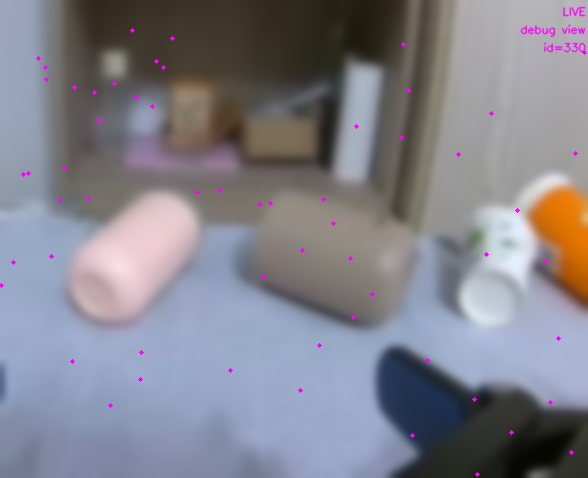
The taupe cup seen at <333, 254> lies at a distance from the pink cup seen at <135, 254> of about 13.1 centimetres.
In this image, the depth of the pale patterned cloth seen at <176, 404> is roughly 32.4 centimetres.
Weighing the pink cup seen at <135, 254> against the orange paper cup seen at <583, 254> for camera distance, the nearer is the pink cup.
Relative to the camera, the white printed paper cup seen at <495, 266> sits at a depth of 41.9 centimetres.
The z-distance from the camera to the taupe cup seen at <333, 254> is 39.6 centimetres.
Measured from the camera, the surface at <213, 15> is 96.7 centimetres away.
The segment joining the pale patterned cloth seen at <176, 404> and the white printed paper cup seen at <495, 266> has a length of 24.9 centimetres.
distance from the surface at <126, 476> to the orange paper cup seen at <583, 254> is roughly 41.1 centimetres
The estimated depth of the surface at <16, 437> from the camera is 27.5 centimetres.
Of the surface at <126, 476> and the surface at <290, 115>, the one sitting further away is the surface at <290, 115>.
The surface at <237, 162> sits 89.4 centimetres from the camera.
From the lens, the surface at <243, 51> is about 100.4 centimetres away.
